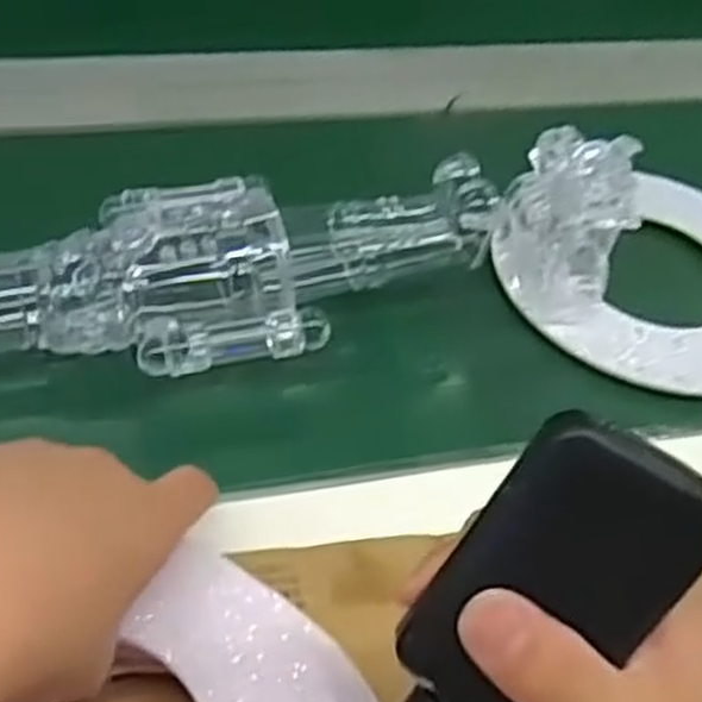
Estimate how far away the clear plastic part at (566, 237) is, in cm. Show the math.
Edge pixels: (630, 135), (534, 321)
True size ≈ 11.7 cm
Size in pixels = sqrt((630 - 534)^2 + (321 - 135)^2) = 209 px
Focal length ≈ 940 px
Depth = focal length * true size / size in pixels = 940 * 11.7 / 209 = 52.6 cm
